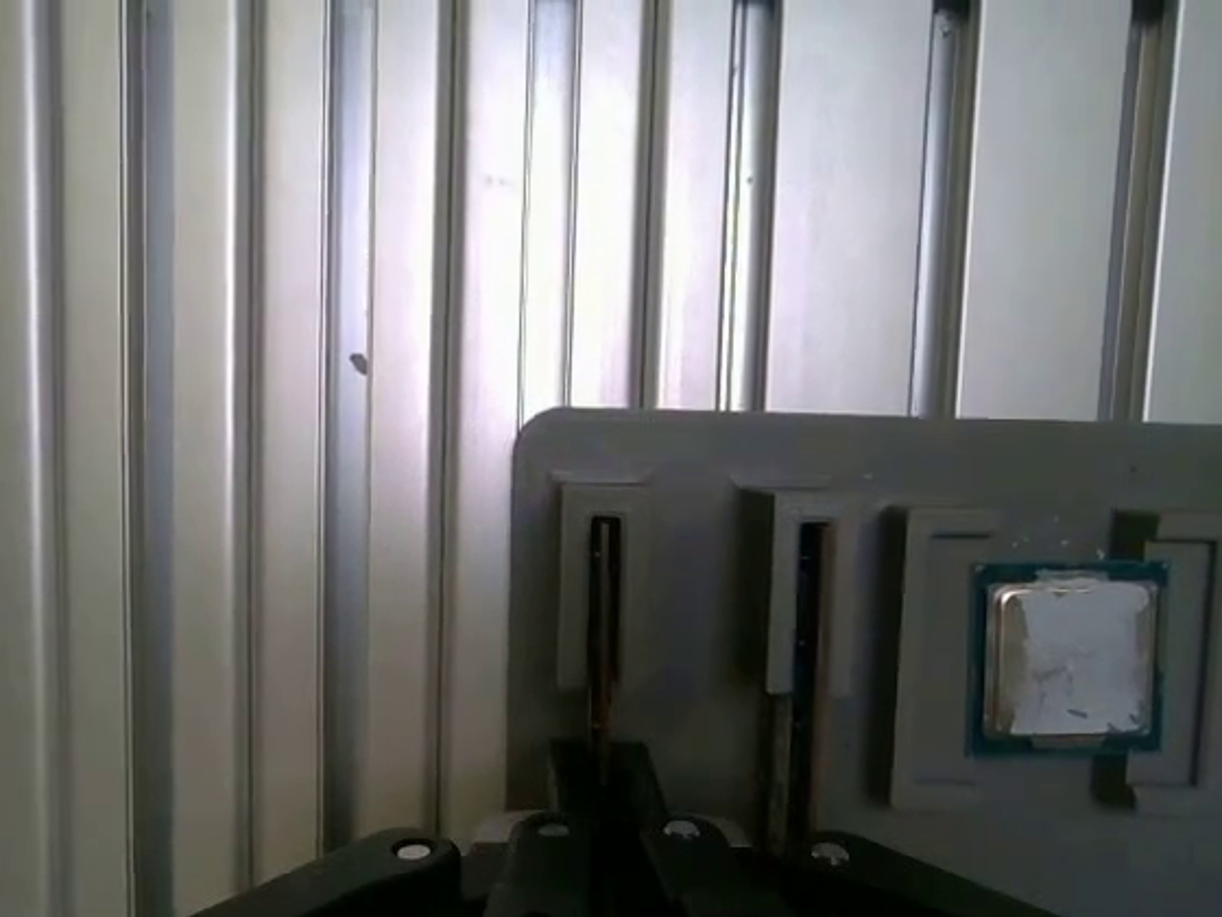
**Question:** For a two-finger grasp, how wide is the square processor chip @ x=1065, y=642, in millimeters? Return JSON.
**Answer:** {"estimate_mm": 34}

**Question:** Depth of the grey holder plate @ x=1118, y=841 from the viewer, in millimeters? Return JSON.
**Answer:** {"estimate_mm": 173}

**Question:** Tell me the distance from the viewpoint to the square processor chip @ x=1065, y=642. In millimeters, please. Return JSON.
**Answer:** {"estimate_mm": 157}

